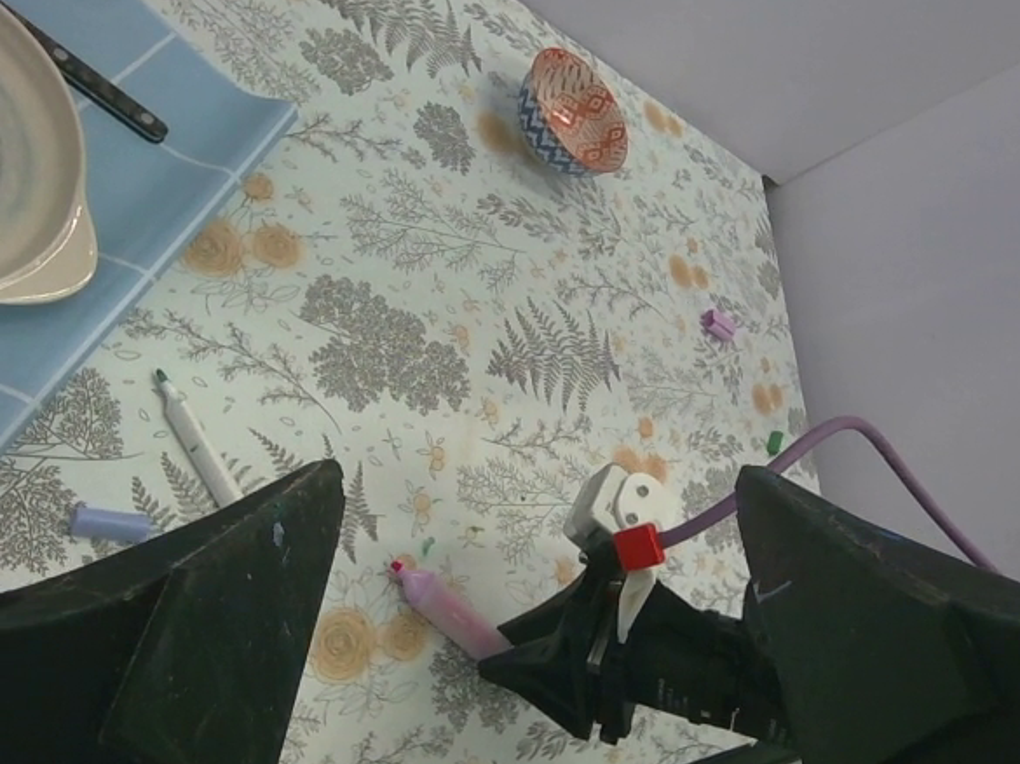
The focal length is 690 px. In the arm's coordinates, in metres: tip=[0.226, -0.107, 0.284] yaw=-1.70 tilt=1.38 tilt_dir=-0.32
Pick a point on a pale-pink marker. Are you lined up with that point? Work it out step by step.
Pale-pink marker: pixel (428, 593)
Where the gripper would land if lowered straight down: (149, 596)
Error right in the image: about 0.154 m
Error up in the image: about 0.017 m
Image right, in the arm's axes = (cos(yaw), sin(yaw)) = (cos(-1.70), sin(-1.70)) = (-0.129, -0.992)
Image up, in the arm's axes = (-sin(yaw), cos(yaw)) = (0.992, -0.129)
Move = error right * image right + error up * image up = 0.154 * (-0.129, -0.992) + 0.017 * (0.992, -0.129) = (-0.003, -0.155) m
New position = tip + move = (0.226, -0.107) + (-0.003, -0.155) = (0.223, -0.262) m
Distance to move = sqrt((-0.003)^2 + (-0.155)^2) = 0.155 m
Lined up (within 0.02 m)? 0.155 >= 0.02, so no
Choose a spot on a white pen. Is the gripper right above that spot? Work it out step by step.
White pen: pixel (187, 428)
Where the gripper would land if lowered straight down: (149, 596)
Error right in the image: about -0.003 m
Error up in the image: about 0.081 m
Image right, in the arm's axes = (cos(yaw), sin(yaw)) = (cos(-1.70), sin(-1.70)) = (-0.129, -0.992)
Image up, in the arm's axes = (-sin(yaw), cos(yaw)) = (0.992, -0.129)
Move = error right * image right + error up * image up = -0.003 * (-0.129, -0.992) + 0.081 * (0.992, -0.129) = (0.081, -0.007) m
New position = tip + move = (0.226, -0.107) + (0.081, -0.007) = (0.307, -0.114) m
Distance to move = sqrt(0.081^2 + (-0.007)^2) = 0.081 m
Lined up (within 0.02 m)? 0.081 >= 0.02, so no
